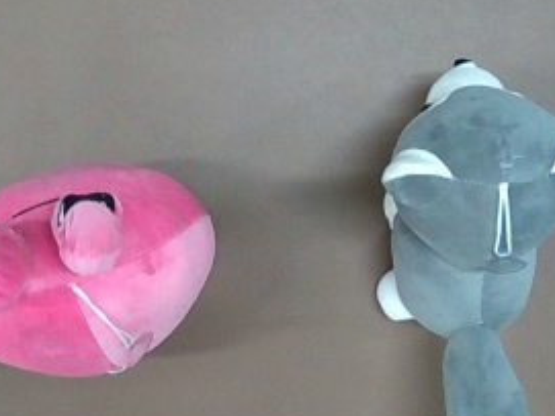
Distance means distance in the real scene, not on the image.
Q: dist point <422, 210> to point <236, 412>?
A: approx. 25.6 cm
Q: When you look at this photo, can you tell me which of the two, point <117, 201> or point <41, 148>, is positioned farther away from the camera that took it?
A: point <41, 148>
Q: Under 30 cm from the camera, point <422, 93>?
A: no
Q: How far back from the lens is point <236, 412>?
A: approx. 64.8 cm
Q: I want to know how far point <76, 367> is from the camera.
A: approx. 52.7 cm
